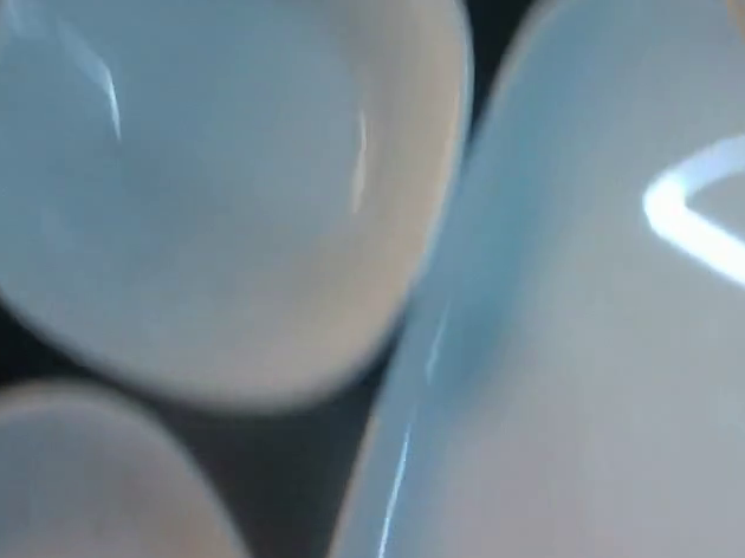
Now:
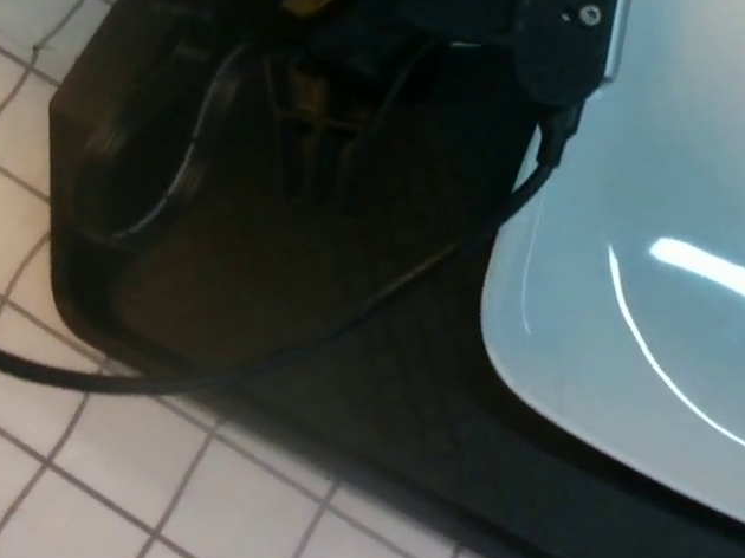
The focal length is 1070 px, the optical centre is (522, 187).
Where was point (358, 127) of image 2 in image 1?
moved
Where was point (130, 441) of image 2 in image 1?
out of view
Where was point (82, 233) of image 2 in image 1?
out of view
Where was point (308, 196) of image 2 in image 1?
out of view
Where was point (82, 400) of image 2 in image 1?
out of view
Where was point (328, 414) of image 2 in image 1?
out of view
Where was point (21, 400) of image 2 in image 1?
out of view
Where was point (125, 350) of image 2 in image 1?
out of view
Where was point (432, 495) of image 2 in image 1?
out of view
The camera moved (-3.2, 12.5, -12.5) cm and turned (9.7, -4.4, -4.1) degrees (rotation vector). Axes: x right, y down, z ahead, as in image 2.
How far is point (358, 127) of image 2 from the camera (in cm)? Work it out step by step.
Same point in image 1: it moved, so can't triangulate
Depth by eye ≈ 32.1 cm
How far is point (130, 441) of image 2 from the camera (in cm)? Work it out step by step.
Same point in image 1: out of view, so can't triangulate
Depth by eye ≈ 38.3 cm
